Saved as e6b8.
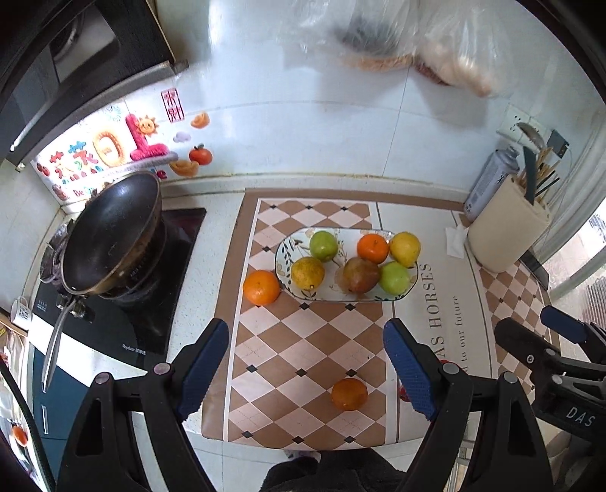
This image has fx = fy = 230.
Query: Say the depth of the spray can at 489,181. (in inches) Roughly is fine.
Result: about 16 in
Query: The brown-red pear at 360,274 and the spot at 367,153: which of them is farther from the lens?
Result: the spot at 367,153
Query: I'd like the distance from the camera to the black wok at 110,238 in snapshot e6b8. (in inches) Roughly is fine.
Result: about 16 in
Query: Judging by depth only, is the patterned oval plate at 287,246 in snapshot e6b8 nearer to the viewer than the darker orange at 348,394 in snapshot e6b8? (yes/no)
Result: no
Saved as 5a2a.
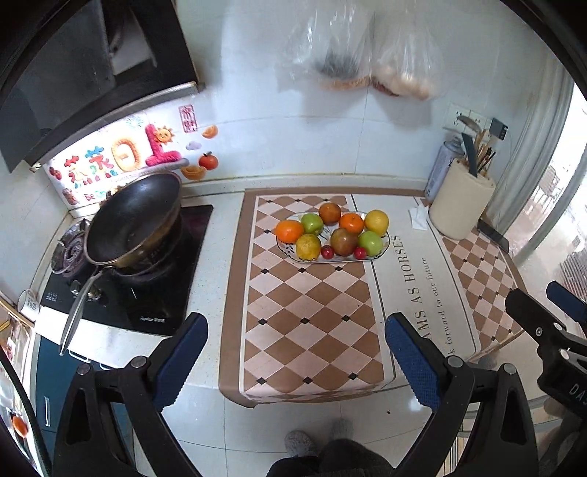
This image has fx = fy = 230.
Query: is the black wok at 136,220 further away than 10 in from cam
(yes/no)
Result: yes
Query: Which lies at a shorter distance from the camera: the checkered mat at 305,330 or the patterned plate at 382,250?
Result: the checkered mat
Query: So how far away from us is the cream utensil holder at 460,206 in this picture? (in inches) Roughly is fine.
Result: about 19 in
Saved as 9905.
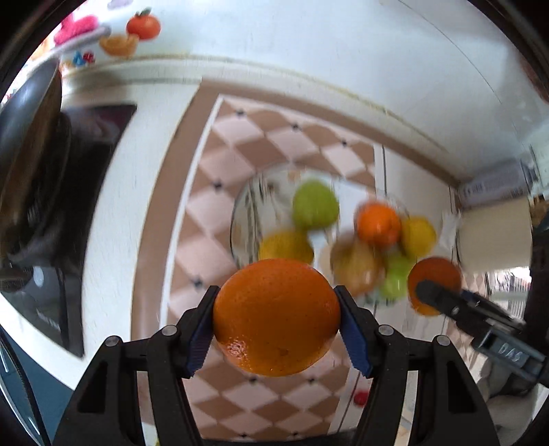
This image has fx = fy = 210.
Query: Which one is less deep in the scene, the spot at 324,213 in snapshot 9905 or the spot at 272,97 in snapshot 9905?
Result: the spot at 324,213 in snapshot 9905
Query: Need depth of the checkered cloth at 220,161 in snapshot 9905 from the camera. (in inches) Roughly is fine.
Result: about 10 in
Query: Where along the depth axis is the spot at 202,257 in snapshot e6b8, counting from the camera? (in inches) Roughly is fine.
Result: about 18 in
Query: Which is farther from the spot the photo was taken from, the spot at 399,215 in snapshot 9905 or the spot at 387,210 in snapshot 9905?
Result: the spot at 399,215 in snapshot 9905
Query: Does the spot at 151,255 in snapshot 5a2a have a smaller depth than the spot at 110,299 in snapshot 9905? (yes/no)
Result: no
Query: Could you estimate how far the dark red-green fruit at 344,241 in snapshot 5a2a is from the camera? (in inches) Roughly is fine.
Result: about 19 in
